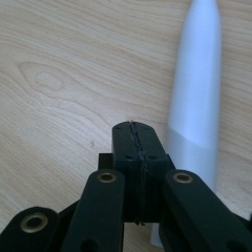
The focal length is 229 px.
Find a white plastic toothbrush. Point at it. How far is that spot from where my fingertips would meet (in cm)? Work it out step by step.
Where the fingertips would meet: at (130, 139), depth ≈ 11.2 cm
White plastic toothbrush: at (196, 89), depth ≈ 12.8 cm
Ahead = object depth − fingertip depth = 12.8 − 11.2 = 1.6 cm
Right of the fingertips ≈ 3.9 cm
Down from the fingertips ≈ -2.7 cm
Distance = √(ahead² + right² + down²) = √(1.6² + 3.9² + (-2.7)²) = 5.0 cm
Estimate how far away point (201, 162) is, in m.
0.095
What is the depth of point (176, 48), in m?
0.155
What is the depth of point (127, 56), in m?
0.160
